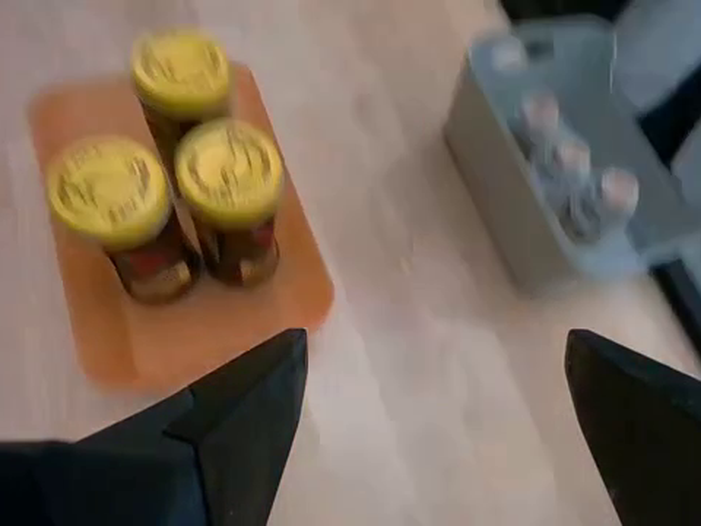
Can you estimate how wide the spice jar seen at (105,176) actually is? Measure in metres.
0.039
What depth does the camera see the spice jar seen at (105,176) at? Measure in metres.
0.209
